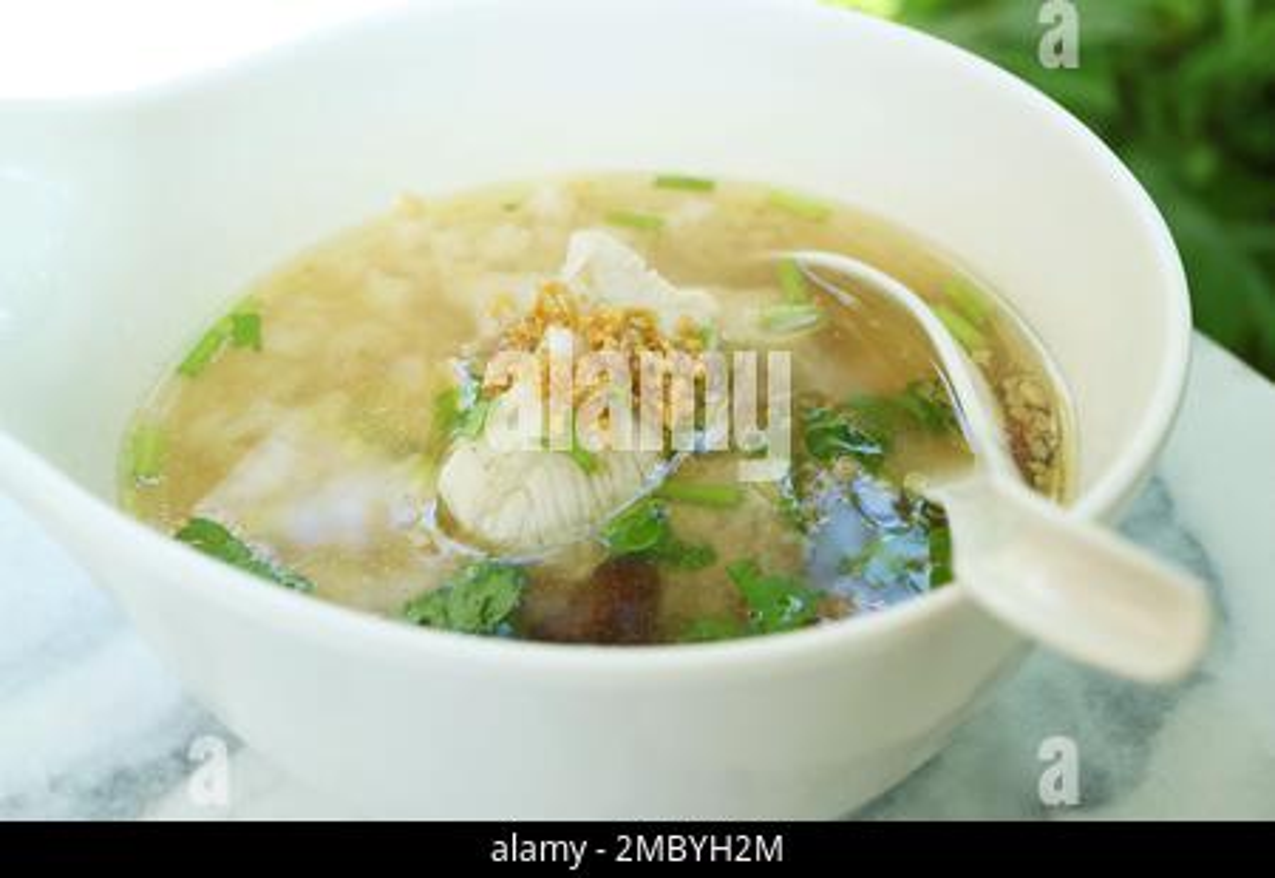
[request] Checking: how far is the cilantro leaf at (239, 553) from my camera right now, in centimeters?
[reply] The cilantro leaf at (239, 553) is at a depth of 41.9 cm.
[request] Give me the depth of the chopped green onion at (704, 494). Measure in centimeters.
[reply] Measured from the camera, the chopped green onion at (704, 494) is 42.4 cm away.
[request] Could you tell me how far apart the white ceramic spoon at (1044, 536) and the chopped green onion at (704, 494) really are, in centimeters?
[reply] The Euclidean distance from the white ceramic spoon at (1044, 536) to the chopped green onion at (704, 494) measures 11.1 cm.
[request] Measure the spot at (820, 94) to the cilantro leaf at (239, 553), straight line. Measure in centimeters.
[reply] Measured in 3D, the distance from the spot at (820, 94) to the cilantro leaf at (239, 553) is 15.5 cm.
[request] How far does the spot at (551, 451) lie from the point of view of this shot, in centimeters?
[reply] Relative to the camera, the spot at (551, 451) sits at a depth of 41.9 cm.
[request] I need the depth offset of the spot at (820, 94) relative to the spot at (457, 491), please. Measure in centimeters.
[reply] How much farther the spot at (820, 94) is than the spot at (457, 491) from the camera: 6.8 cm.
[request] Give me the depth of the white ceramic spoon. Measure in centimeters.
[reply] The distance from the camera to the white ceramic spoon is 32.1 cm.
